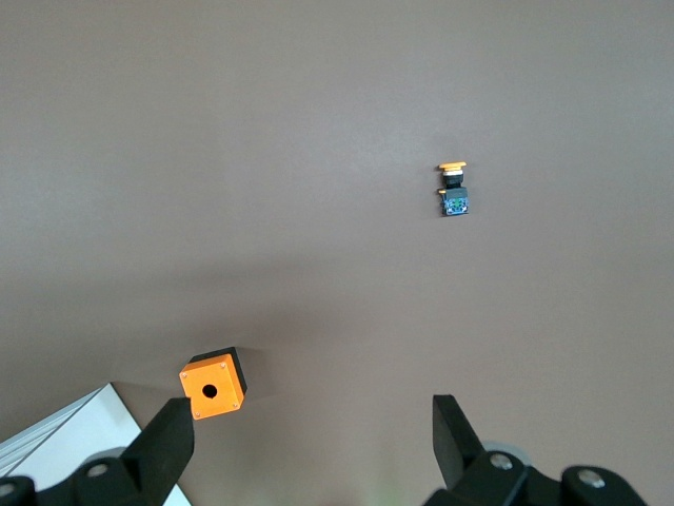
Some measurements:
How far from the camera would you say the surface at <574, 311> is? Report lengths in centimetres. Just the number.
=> 66.4
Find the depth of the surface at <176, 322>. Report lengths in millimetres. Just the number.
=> 646
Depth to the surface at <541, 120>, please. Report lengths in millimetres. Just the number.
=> 617
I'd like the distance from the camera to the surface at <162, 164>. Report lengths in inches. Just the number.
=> 24.0
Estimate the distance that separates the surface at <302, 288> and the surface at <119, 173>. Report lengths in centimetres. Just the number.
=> 32.7
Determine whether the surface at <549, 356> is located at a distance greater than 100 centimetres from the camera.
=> No.
